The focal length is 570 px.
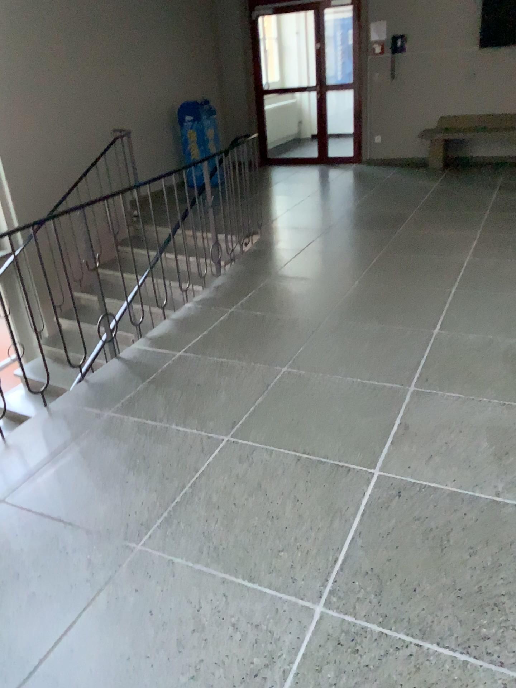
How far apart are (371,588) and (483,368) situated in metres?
1.53

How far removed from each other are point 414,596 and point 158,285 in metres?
3.27

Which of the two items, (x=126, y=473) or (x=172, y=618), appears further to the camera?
(x=126, y=473)

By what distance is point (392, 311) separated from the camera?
143 inches

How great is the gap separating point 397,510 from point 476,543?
0.28 metres

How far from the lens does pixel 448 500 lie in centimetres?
209

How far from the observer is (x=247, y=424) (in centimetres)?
265

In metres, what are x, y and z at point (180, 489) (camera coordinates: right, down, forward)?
(-0.31, 0.61, 2.29)

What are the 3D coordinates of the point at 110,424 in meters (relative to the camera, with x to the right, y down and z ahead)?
(-0.71, 0.42, 2.74)

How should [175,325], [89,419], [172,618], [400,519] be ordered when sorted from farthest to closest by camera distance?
[175,325] > [89,419] > [400,519] > [172,618]

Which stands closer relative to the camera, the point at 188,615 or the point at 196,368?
the point at 188,615

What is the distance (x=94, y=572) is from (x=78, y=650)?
28cm

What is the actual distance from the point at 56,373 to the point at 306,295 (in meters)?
1.78

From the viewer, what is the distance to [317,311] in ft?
12.2

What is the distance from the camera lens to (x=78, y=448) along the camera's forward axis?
259 centimetres

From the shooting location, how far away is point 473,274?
13.4 feet

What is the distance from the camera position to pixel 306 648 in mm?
1631

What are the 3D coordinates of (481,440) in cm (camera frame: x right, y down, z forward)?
(94, 44, 238)

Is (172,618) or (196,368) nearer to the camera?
(172,618)

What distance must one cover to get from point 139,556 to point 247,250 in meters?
3.30

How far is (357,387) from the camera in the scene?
9.39ft

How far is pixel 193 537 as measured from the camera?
204 centimetres

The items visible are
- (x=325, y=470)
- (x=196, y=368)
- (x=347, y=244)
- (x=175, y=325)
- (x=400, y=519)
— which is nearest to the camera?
(x=400, y=519)
